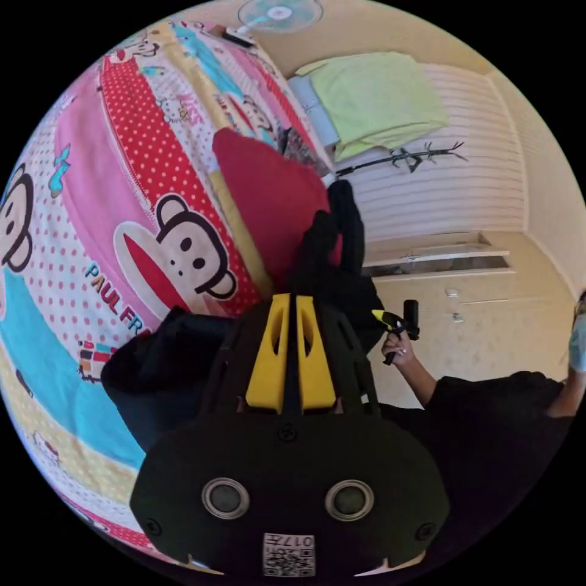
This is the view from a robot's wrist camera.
camera to the surface at (x=150, y=343) distance pls
Report lengths in cm.
=> 17.0
Guess how far the surface at (x=178, y=182) is from the lens. Report lengths in cm.
=> 19.0
What is the distance between the camera and the surface at (x=174, y=238), in cm?
=> 19.9
If I drew a straight line from the surface at (x=178, y=182) to the surface at (x=393, y=323), how long would it be, in cm?
=> 50.9
Length of the straight line joining the surface at (x=183, y=197) and the surface at (x=174, y=238), in cm?
=> 7.0
Range to the surface at (x=163, y=232), in cm?
=> 18.5
How far away does the surface at (x=183, y=197) sit from the point where this was shot, in cm?
=> 20.1
